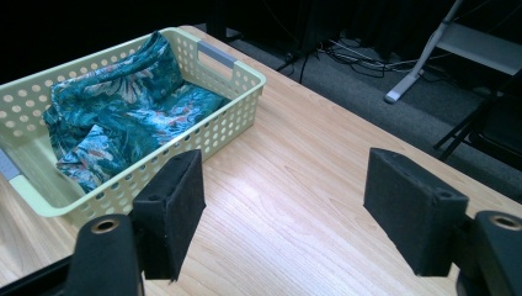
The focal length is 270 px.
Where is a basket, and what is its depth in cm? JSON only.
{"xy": [53, 194], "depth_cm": 31.8}
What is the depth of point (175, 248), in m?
0.070
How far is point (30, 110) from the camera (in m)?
0.341
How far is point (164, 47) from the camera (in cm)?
40.1
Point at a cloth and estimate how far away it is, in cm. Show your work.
Position in the image: (122, 109)
Edges: (53, 149), (179, 69)
Size in the image = sqrt((179 - 53)^2 + (149 - 69)^2) = 149 px
Physical size: about 21.1 cm
Depth = focal length * physical size / size in the image = 270 * 21.1 / 149 = 38.2 cm
